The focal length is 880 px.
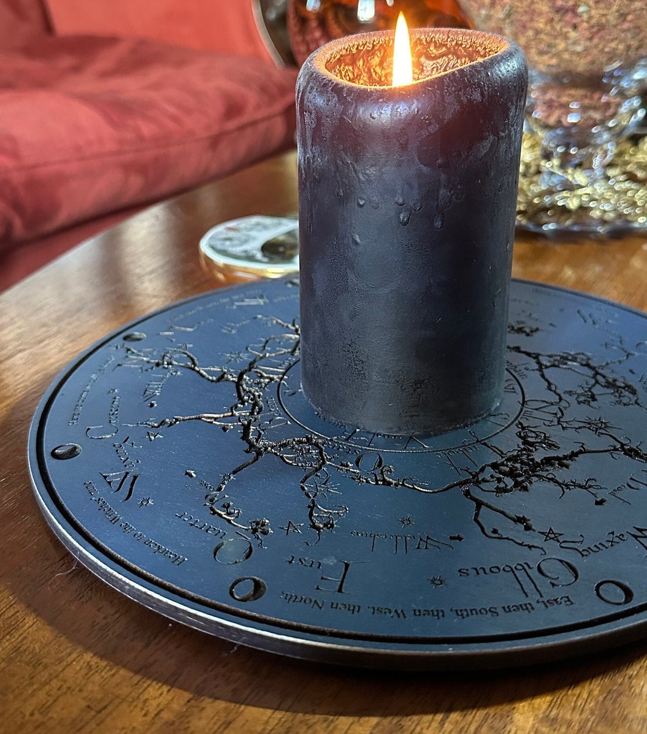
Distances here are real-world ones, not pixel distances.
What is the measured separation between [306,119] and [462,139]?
72 mm

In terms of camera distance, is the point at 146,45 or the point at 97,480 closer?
the point at 97,480

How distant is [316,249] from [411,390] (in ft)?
0.27

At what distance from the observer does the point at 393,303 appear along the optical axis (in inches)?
15.8

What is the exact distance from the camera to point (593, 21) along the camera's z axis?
2.36 ft

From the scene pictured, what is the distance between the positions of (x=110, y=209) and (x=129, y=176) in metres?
0.06

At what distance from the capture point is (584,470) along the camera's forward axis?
0.40 metres

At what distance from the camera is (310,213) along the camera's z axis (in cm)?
41

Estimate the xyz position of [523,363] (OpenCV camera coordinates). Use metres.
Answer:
(0.11, 0.00, 0.50)

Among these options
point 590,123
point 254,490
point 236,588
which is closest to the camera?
point 236,588

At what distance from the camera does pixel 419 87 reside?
0.36 meters

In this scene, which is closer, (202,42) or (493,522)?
(493,522)

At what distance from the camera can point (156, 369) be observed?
1.62 ft

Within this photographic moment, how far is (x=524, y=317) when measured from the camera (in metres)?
0.56

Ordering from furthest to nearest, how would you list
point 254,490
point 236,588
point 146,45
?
point 146,45, point 254,490, point 236,588

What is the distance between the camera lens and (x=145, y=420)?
1.45ft

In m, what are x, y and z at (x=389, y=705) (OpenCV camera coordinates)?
(0.02, 0.12, 0.31)

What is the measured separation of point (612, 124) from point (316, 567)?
2.18 ft

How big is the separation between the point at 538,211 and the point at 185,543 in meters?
0.53

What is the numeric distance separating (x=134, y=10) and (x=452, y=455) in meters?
1.83

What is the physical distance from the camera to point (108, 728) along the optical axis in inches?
11.7

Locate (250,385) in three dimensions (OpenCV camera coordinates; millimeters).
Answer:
(-40, 10, 478)

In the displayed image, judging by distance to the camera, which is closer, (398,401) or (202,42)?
(398,401)
